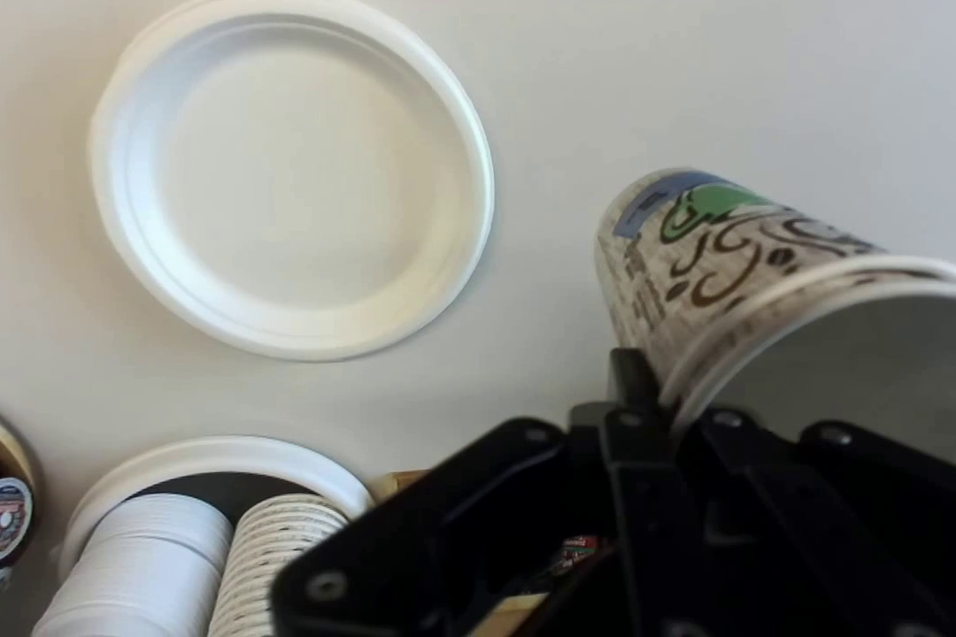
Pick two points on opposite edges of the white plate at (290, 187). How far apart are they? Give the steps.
True span ≈ 22.3 cm
Edges: (90, 180), (494, 180)
Apparent span = 494 − 90 = 404 px
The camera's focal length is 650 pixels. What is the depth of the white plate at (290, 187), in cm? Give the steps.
Depth = focal length × true span / apparent span = 650 × 22.3 / 404 = 35.9 cm
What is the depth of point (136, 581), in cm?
38.3
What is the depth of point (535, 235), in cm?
44.1
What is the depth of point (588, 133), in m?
0.41
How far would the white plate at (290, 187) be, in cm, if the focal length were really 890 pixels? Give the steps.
Depth = focal length × true span / apparent span = 890 × 22.3 / 404 = 49.1 cm
